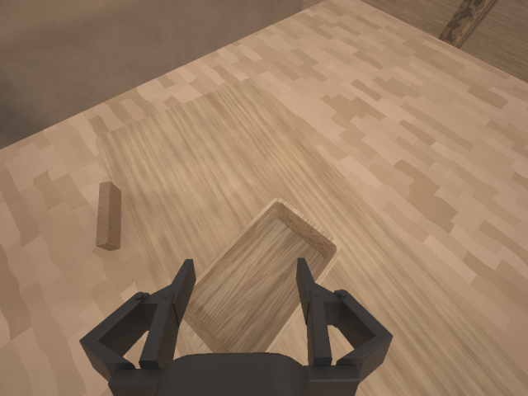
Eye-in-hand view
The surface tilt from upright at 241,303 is 90°.
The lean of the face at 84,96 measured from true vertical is 0°.
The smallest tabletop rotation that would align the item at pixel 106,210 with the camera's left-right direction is 75°.
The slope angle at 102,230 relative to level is 0°.
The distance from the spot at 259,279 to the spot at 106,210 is 0.187m.
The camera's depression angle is 64°.
